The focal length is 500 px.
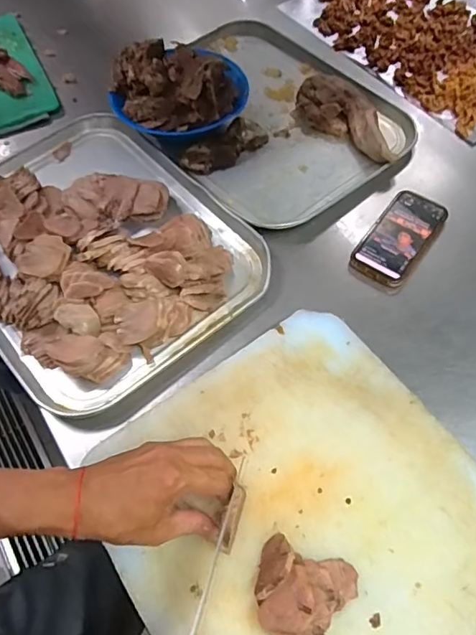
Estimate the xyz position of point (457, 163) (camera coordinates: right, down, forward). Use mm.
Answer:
(357, -252, 797)

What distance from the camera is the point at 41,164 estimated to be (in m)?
0.81

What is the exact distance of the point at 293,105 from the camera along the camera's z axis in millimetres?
876

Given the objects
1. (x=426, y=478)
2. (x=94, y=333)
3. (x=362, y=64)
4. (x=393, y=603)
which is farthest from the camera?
(x=362, y=64)

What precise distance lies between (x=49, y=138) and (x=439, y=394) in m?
0.73

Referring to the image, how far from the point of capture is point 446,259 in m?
0.70

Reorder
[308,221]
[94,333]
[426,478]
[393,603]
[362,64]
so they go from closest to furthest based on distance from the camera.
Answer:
1. [393,603]
2. [426,478]
3. [94,333]
4. [308,221]
5. [362,64]

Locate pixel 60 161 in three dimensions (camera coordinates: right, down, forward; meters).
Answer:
(-0.292, -0.259, 0.826)

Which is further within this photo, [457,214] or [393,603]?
[457,214]

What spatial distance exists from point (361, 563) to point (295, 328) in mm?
253

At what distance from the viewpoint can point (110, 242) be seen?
2.265 feet

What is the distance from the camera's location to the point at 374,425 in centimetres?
53.0

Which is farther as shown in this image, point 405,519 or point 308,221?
point 308,221

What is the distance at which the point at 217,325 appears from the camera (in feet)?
2.11

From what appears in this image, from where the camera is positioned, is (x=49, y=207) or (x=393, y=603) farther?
(x=49, y=207)

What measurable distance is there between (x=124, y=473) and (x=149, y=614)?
145 millimetres

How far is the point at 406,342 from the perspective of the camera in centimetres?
63.9

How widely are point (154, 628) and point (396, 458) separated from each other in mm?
277

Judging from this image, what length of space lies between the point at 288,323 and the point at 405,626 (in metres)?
0.32

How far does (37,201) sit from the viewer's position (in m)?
0.74

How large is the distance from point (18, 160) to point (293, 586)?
0.73 m

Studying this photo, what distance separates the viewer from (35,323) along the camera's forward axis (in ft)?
2.08

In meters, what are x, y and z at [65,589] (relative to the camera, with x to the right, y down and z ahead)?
(-0.212, 0.334, 0.626)
